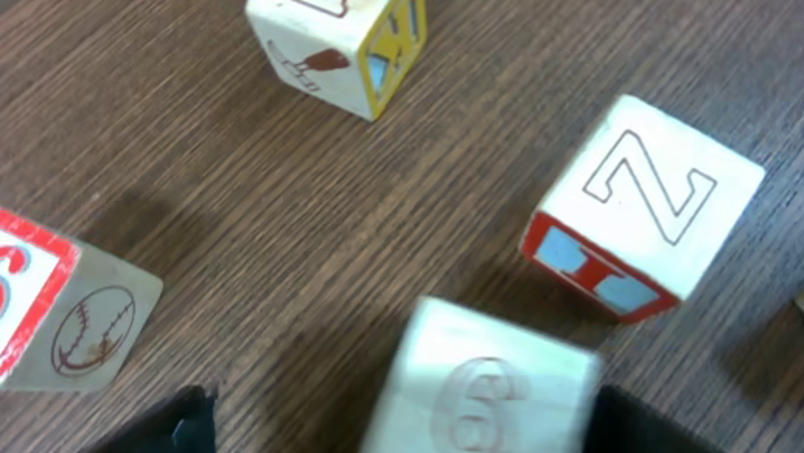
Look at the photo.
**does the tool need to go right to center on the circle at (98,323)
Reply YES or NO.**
NO

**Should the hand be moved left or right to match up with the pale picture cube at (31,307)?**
left

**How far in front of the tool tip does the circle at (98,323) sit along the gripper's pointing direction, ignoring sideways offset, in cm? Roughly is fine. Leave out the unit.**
2

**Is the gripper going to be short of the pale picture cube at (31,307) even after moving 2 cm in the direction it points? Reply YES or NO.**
NO

